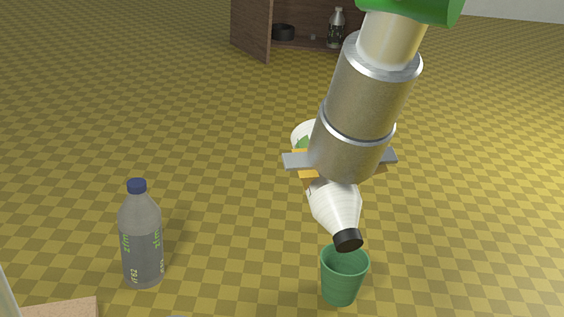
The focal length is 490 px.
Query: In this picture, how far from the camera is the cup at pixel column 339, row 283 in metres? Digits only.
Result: 0.788
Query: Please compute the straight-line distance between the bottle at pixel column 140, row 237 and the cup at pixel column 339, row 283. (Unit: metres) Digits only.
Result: 0.326
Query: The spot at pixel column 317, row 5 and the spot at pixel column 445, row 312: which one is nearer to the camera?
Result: spot at pixel column 445, row 312
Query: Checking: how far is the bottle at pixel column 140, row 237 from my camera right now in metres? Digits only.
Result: 0.770
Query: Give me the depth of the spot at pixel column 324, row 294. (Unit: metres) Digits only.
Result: 0.830
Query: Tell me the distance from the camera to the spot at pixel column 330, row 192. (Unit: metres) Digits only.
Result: 0.512
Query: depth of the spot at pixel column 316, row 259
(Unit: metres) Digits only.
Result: 0.925
